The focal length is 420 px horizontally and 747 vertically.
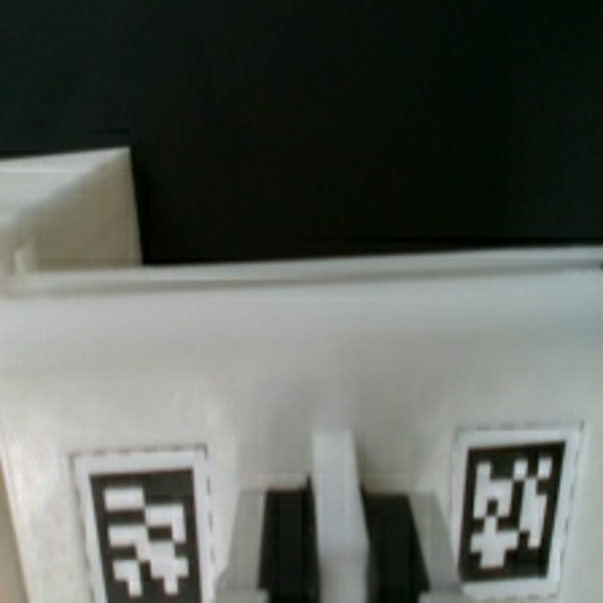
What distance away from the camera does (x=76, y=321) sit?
100 millimetres

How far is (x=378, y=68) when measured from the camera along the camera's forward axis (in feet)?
0.39

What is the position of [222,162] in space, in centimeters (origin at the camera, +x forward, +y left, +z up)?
(12.7, 2.5, 2.3)

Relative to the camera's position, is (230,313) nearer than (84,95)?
Yes

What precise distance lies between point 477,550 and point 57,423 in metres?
0.11

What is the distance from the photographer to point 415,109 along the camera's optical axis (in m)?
0.12

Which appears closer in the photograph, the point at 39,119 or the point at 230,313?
the point at 230,313

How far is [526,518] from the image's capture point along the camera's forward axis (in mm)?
116

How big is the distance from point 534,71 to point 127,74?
114mm

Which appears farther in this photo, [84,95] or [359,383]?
[84,95]

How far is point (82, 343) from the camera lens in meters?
0.10

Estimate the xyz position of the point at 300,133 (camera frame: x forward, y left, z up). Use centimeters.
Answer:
(12.4, 0.2, 2.7)

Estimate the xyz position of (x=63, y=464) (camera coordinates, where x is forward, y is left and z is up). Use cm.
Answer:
(10.8, 6.1, -2.4)

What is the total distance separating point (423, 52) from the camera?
0.384ft

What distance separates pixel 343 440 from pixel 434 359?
1.00 inches

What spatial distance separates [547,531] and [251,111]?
10.6 centimetres

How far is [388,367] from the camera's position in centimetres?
10.5

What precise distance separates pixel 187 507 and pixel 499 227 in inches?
3.85

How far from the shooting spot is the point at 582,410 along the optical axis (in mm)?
109

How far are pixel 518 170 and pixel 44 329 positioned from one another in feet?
0.41

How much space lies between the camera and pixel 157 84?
0.12 meters
